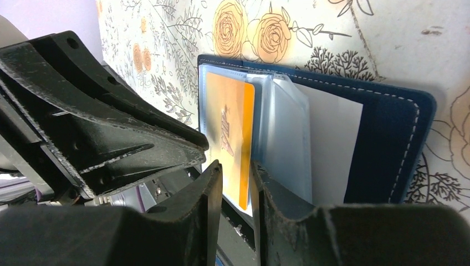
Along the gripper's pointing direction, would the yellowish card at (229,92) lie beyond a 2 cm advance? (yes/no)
Yes.
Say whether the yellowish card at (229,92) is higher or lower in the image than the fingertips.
Higher.
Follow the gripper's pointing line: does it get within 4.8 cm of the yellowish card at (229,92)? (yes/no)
Yes.
